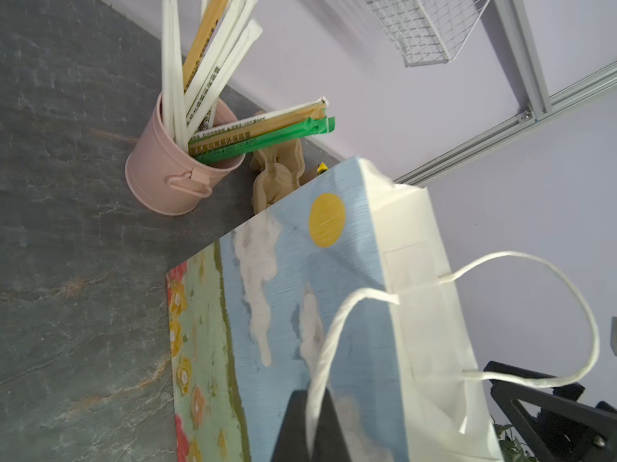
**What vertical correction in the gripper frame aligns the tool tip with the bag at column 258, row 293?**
2.3 centimetres down.

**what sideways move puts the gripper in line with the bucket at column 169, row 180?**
13.3 centimetres left.

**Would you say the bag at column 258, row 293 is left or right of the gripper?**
Left.

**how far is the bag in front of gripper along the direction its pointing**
9.6 centimetres.

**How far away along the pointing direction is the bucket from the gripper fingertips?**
22.6 centimetres.

